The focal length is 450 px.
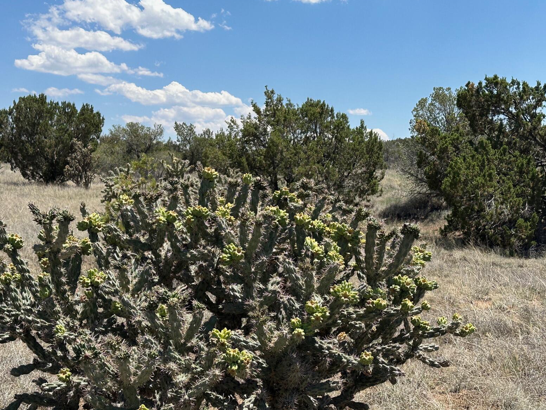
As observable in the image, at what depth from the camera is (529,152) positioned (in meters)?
12.8

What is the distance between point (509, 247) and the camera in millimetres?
11184

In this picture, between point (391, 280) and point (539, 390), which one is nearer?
point (391, 280)

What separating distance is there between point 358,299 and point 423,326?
609 mm

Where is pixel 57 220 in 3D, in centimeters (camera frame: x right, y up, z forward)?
(-122, -9, 250)

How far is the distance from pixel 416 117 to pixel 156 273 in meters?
19.4

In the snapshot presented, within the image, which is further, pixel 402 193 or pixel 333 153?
pixel 402 193

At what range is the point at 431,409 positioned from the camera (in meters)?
4.53

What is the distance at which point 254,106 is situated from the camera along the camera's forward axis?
13.6 m

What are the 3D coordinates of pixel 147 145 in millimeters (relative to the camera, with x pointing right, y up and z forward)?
(-10257, 4859, 36518)

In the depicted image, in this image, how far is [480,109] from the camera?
1349cm

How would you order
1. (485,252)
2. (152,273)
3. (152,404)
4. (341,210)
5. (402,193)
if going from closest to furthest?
(152,404) → (152,273) → (341,210) → (485,252) → (402,193)

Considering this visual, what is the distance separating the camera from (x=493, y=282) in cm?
838

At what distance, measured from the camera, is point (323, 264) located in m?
2.47

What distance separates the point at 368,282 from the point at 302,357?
71 cm

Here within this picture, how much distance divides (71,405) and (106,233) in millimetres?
1075

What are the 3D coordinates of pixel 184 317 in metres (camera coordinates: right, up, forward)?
(-0.50, -0.63, 2.49)

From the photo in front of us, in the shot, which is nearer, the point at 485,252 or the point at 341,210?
the point at 341,210

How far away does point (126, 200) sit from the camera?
3.07 meters

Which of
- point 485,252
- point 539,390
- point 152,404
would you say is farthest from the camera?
point 485,252

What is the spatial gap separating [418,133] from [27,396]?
1655cm

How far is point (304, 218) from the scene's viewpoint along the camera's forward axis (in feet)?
8.29

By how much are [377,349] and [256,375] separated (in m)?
0.72
